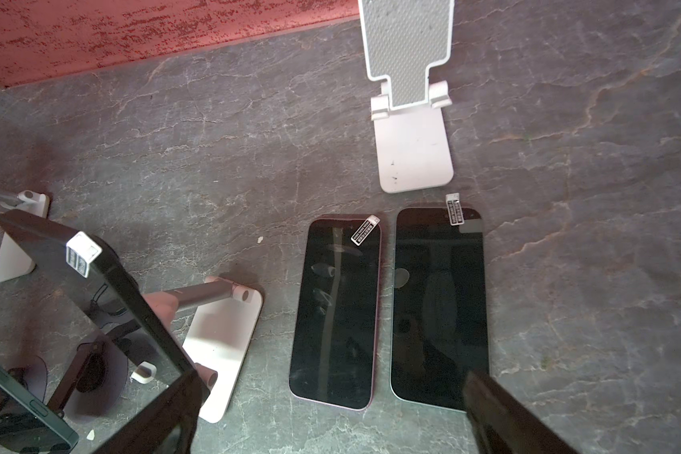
- With respect to the image's vertical axis, is the phone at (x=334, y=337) displaced down or up from the white printed tag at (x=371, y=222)?
= down
- Need to move the gripper toward the white printed tag — which way sideways should it go?
= right
